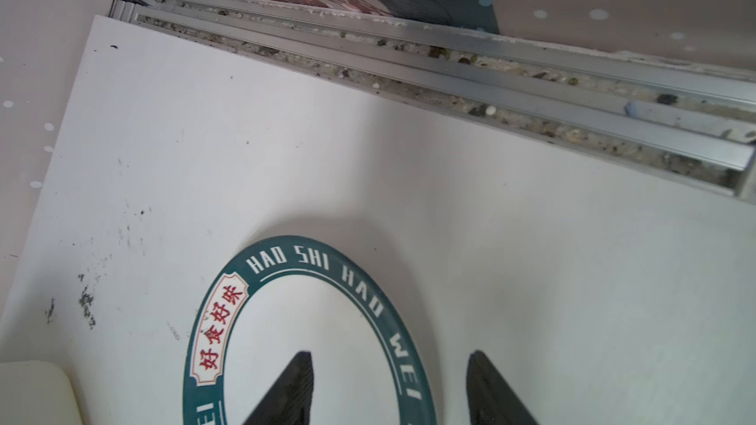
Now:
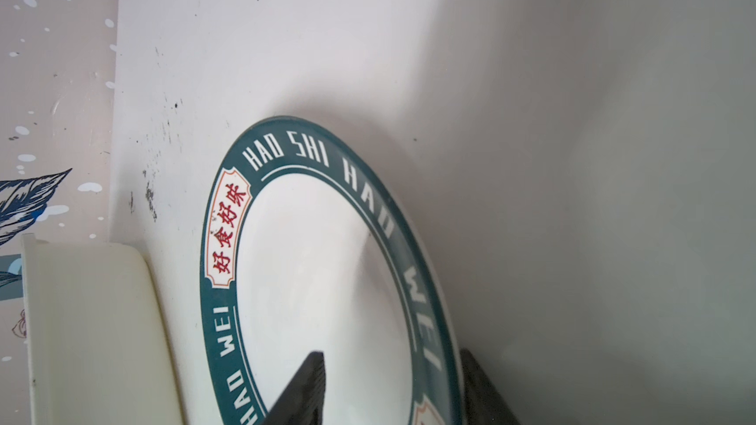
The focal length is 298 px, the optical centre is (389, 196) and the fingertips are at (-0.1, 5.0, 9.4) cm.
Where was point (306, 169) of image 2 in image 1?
[306, 271]
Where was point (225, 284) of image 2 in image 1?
[212, 380]
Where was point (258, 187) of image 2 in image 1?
[256, 287]
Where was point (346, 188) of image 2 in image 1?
[343, 284]
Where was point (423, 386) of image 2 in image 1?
[408, 418]
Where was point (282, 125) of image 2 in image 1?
[290, 241]
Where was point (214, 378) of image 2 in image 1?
out of view
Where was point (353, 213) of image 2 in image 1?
[347, 301]
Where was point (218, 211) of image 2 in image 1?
[212, 311]
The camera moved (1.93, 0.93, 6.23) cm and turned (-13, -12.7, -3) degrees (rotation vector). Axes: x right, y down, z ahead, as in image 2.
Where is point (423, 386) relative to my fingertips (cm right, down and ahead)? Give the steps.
In image 1: (408, 418)
Lens distortion: small, but non-square pixels can throw off triangulation
Estimated depth ≈ 9.2 cm
Right of the camera ≈ 1.1 cm
Down from the camera ≈ 5.5 cm
From the fingertips = (right, down, depth) − fingertips = (1.1, 5.5, 9.2) − (-0.1, 5.0, 9.4) = (1.2, 0.5, -0.2) cm
If I closed now, would that point be between the fingertips? yes
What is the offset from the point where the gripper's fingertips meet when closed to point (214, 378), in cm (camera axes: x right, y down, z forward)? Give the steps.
In image 1: out of view, so can't triangulate
Estimated depth ≈ 18.0 cm
Right of the camera ≈ -10.7 cm
Down from the camera ≈ 10.4 cm
From the fingertips = (right, down, depth) − fingertips = (-10.7, 10.4, 18.0) − (-0.1, 5.0, 9.4) = (-10.6, 5.4, 8.6) cm
If I closed now, would that point be between the fingertips? no
